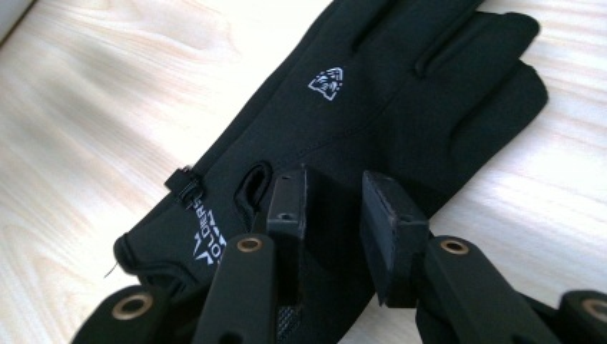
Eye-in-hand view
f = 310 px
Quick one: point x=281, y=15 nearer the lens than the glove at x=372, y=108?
No
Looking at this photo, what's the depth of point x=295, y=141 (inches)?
4.5 inches.
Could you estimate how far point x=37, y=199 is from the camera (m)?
Approximately 0.202 metres.
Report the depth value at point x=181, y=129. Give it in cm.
Approximately 18.2 centimetres.
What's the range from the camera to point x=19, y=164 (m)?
Roughly 0.221 metres from the viewpoint.
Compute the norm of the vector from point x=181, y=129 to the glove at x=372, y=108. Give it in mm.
About 121 millimetres.
